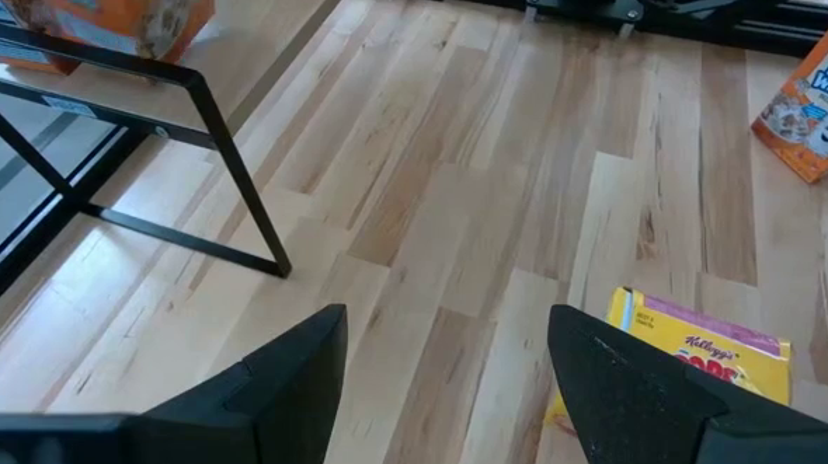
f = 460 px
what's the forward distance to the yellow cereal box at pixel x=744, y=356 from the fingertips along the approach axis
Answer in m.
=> 0.060
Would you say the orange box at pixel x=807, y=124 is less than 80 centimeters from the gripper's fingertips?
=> yes
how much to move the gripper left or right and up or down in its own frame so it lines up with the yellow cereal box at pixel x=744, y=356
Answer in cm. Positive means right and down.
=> (12.4, 4.8)
